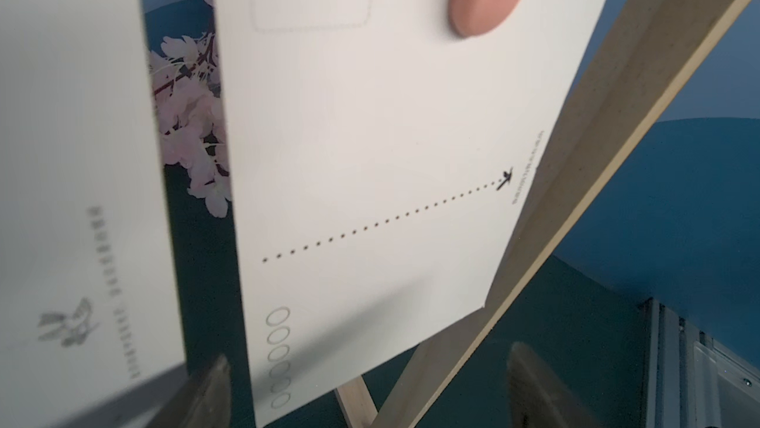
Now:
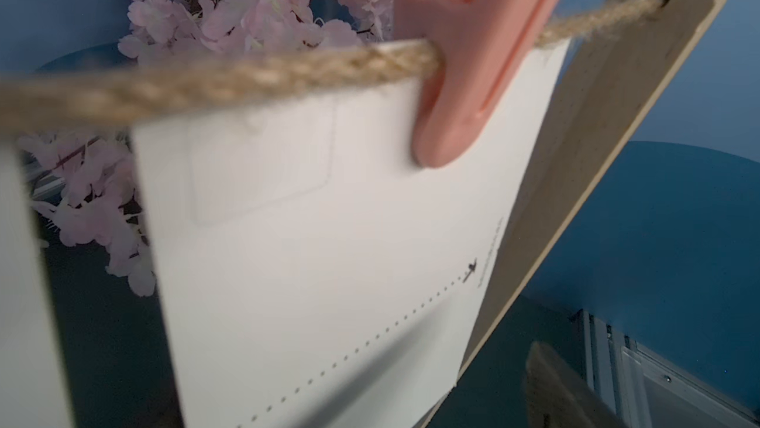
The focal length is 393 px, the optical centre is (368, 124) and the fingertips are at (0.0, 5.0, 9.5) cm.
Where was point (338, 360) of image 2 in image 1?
[369, 225]
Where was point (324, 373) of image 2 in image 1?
[355, 232]
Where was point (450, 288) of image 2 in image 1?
[483, 190]
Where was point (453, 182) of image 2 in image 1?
[489, 64]
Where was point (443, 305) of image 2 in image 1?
[473, 207]
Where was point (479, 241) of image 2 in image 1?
[517, 149]
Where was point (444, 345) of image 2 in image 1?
[473, 257]
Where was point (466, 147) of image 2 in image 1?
[503, 16]
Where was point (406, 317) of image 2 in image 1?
[436, 205]
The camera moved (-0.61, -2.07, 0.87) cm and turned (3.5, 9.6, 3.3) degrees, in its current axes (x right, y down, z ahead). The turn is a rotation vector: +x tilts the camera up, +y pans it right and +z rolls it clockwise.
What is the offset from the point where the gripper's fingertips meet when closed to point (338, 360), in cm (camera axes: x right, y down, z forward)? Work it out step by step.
Same point in image 1: (369, 225)
Lens distortion: small, but non-square pixels can throw off triangulation
Estimated depth ≈ 9.0 cm
Right of the camera ≈ -0.7 cm
Down from the camera ≈ 5.0 cm
From the fingertips = (right, down, depth) - fingertips = (-0.7, 5.0, 9.0) - (0.0, 5.0, 9.5) = (-0.7, 0.0, -0.5) cm
Between the fingers? yes
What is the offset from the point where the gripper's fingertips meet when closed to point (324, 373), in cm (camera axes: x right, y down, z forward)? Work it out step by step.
Same point in image 1: (355, 232)
Lens distortion: small, but non-square pixels can throw off triangulation
Estimated depth ≈ 8.8 cm
Right of the camera ≈ -1.0 cm
Down from the camera ≈ 5.2 cm
From the fingertips = (right, down, depth) - fingertips = (-1.0, 5.2, 8.8) - (0.0, 5.0, 9.5) = (-1.0, 0.2, -0.7) cm
Between the fingers? yes
